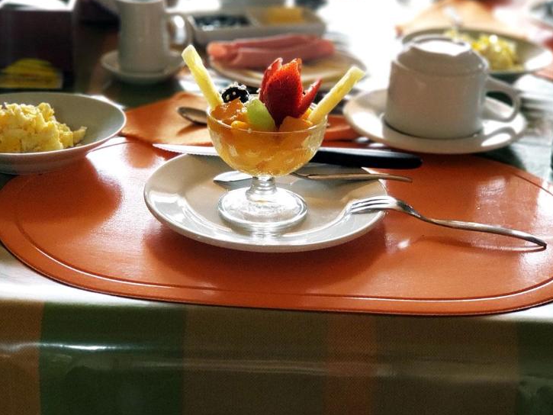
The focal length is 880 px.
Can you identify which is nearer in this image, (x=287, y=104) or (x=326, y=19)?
(x=287, y=104)

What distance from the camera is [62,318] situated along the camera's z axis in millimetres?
657

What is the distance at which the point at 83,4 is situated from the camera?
1420 millimetres

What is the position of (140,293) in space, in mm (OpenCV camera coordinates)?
(-104, 65, 675)

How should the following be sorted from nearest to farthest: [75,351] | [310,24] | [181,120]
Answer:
[75,351] < [181,120] < [310,24]

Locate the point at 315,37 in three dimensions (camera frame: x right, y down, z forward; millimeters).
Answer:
(57, -249, 1288)

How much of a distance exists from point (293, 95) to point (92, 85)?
1.62ft

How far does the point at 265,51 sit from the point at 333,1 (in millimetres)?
467

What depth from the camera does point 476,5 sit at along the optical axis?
1.62 m

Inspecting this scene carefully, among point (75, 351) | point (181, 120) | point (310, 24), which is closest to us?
point (75, 351)

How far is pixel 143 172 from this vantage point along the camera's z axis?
2.96 feet

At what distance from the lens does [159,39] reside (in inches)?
46.3

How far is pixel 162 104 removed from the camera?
3.59 feet

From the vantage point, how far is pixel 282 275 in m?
0.72

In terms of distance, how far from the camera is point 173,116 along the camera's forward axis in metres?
1.06

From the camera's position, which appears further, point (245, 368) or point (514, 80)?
point (514, 80)

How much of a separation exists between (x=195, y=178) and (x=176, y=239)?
11 centimetres

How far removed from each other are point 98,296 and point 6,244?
0.12 meters

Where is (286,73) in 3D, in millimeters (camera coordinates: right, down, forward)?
(8, -113, 744)

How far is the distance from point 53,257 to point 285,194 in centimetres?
23

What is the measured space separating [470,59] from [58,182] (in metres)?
0.46

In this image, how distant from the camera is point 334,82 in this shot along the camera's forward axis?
1203 mm

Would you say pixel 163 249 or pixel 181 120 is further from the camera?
pixel 181 120
